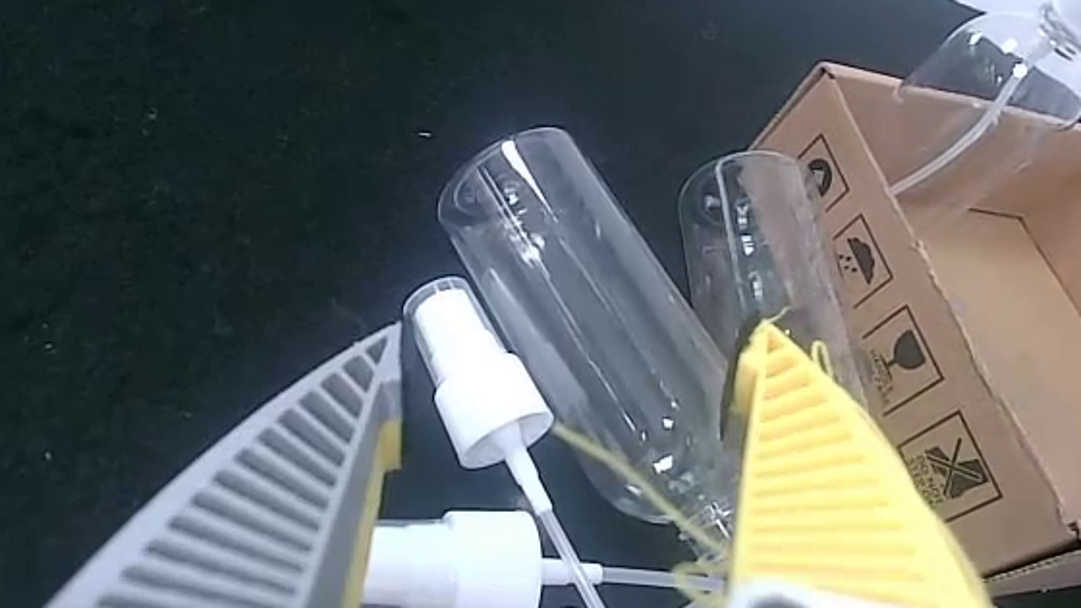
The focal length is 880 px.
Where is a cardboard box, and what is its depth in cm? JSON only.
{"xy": [1000, 329], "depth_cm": 31.8}
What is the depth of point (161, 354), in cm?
18.7
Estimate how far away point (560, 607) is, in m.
0.187
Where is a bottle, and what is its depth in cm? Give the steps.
Position in the image: (1018, 72)
Edges: (988, 14), (1075, 123)
Size in pixels = sqrt((1075 - 988)^2 + (123 - 14)^2) = 139 px
True size ≈ 4.1 cm
Depth = focal length * true size / size in pixels = 880 * 4.1 / 139 = 26.0 cm
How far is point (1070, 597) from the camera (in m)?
0.250
